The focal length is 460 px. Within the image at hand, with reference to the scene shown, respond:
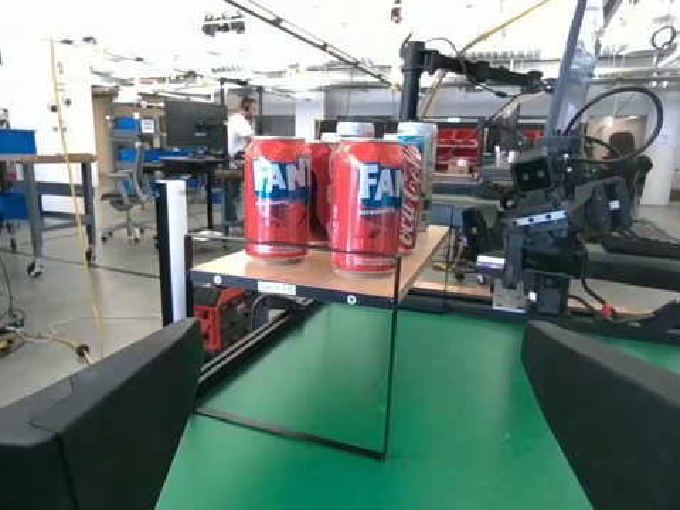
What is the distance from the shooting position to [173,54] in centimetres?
432.3

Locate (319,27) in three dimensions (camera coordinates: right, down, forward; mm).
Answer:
(-192, -2073, 4184)

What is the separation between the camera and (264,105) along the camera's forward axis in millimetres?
4494

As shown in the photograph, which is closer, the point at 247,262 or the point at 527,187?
the point at 247,262

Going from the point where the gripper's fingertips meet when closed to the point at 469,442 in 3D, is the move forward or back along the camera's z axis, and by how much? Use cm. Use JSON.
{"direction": "forward", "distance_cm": 30.9}

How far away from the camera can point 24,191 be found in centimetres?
319.9

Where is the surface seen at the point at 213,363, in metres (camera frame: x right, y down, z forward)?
(-0.145, 0.124, 0.517)

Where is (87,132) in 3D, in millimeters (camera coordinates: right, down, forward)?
(-2358, -1140, 4170)

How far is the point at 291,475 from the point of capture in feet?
1.21

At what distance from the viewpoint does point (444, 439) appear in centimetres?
42.2

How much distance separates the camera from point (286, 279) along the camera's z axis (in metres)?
0.40

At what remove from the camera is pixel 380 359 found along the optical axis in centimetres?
58.1

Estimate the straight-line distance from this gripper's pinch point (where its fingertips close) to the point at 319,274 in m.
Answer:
0.31

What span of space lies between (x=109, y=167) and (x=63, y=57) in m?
1.05

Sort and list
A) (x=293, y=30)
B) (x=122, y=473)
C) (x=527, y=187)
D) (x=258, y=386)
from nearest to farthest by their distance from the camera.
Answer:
(x=122, y=473)
(x=258, y=386)
(x=527, y=187)
(x=293, y=30)

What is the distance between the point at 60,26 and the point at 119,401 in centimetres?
526.9

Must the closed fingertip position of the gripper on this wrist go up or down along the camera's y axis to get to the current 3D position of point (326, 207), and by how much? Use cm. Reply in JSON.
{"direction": "up", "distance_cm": 7.5}

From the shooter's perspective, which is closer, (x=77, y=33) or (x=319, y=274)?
(x=319, y=274)

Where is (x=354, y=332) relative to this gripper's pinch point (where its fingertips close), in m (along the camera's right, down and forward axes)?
(0.015, 0.092, 0.558)

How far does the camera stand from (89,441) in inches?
2.42

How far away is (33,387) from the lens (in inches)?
73.98

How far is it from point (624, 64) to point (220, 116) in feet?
11.31

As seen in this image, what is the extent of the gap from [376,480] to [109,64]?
197.33 inches

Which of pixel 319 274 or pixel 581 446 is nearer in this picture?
pixel 581 446

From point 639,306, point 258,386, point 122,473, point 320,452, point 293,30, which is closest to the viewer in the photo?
point 122,473

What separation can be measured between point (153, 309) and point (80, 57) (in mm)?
2864

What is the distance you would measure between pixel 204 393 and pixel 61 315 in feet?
8.58
